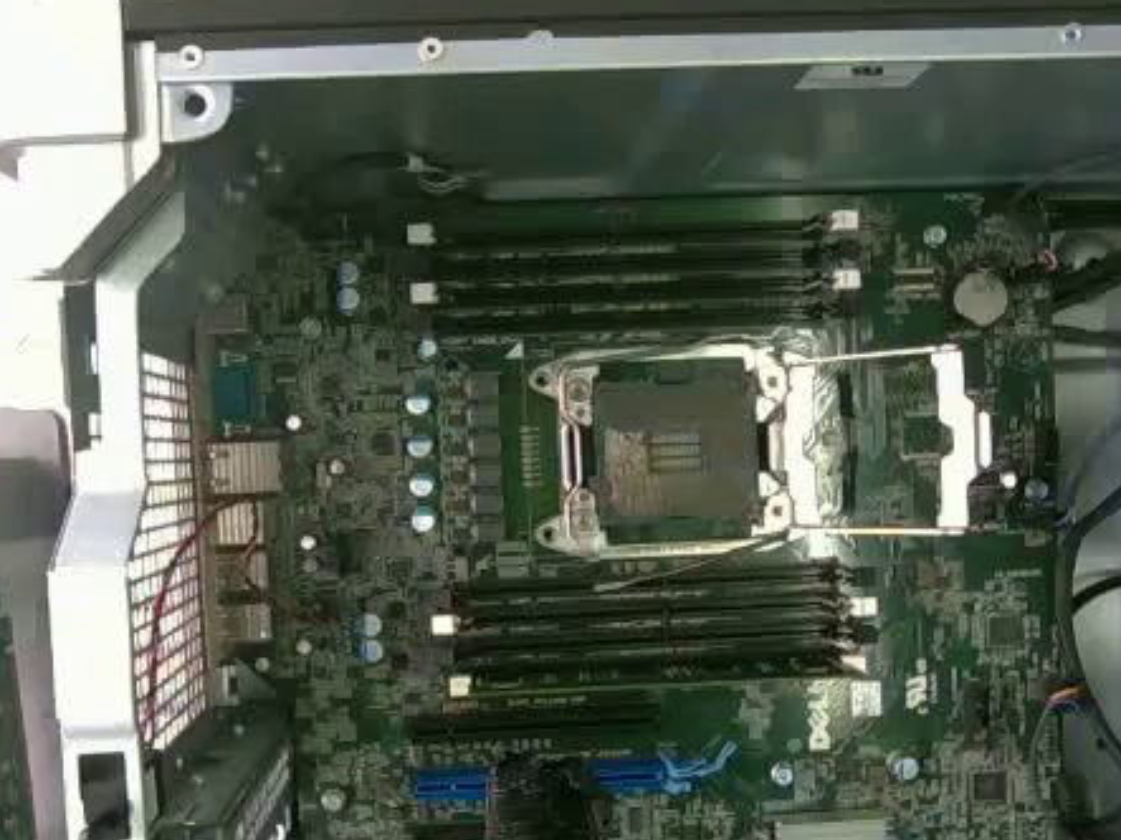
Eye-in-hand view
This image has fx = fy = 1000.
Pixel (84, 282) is 15 centimetres above the tabletop.
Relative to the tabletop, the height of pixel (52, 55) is 17 centimetres.
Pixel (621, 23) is 16 centimetres above the tabletop.
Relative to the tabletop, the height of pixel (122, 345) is 15 centimetres.
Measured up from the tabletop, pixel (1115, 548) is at 0 centimetres.
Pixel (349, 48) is 16 centimetres above the tabletop.
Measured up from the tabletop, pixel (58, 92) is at 17 centimetres.
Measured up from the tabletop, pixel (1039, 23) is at 16 centimetres.
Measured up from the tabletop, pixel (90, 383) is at 15 centimetres.
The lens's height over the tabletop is 37 centimetres.
